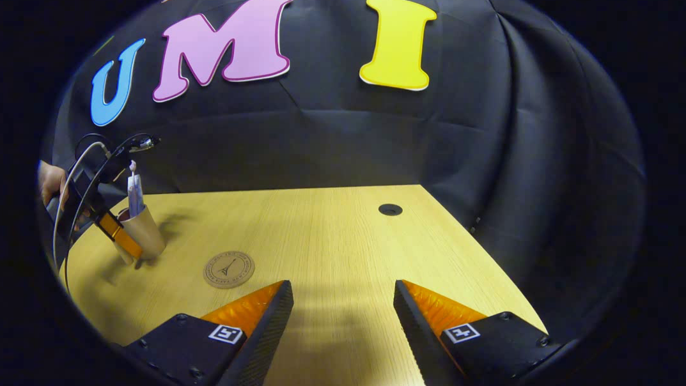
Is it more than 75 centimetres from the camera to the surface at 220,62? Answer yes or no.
no
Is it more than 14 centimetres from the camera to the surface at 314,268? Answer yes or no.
yes
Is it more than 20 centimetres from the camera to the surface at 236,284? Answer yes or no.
yes
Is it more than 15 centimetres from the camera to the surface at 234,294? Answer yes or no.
yes
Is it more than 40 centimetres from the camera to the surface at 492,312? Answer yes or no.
no
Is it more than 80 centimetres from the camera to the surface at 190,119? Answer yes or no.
no
